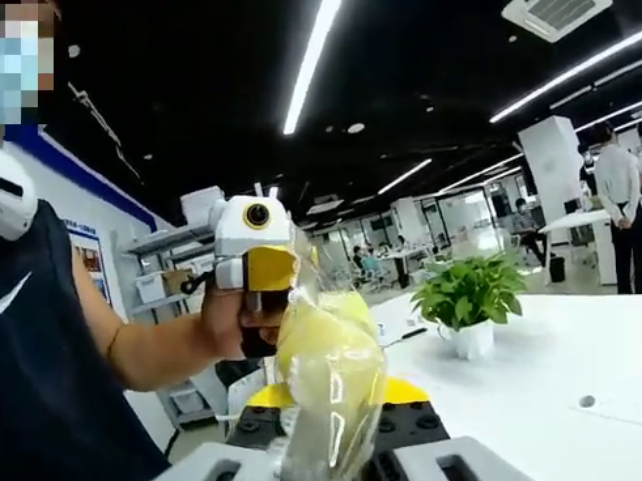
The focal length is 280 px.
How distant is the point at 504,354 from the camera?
2.123ft

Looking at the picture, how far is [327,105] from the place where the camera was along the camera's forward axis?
2864mm

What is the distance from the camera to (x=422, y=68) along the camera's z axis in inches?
94.73

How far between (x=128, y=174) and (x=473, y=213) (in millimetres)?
5961

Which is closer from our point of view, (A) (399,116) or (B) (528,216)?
(A) (399,116)

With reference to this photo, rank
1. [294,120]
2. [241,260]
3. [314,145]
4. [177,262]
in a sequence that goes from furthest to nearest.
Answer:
1. [314,145]
2. [177,262]
3. [294,120]
4. [241,260]

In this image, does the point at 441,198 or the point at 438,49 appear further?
the point at 441,198

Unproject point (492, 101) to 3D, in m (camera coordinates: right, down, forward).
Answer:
(2.505, -2.145, 3.154)

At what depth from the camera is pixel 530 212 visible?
4.073 meters

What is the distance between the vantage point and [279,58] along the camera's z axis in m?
1.928

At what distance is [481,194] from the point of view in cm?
498.6

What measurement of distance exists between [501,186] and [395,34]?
4.505 meters

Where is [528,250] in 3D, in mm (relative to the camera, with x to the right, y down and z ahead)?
(3743, 123, 3950)

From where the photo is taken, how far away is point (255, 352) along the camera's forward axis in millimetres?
261

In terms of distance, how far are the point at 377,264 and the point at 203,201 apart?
4.017m

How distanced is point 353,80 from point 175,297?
2.663 meters

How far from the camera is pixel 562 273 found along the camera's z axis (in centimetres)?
255.2
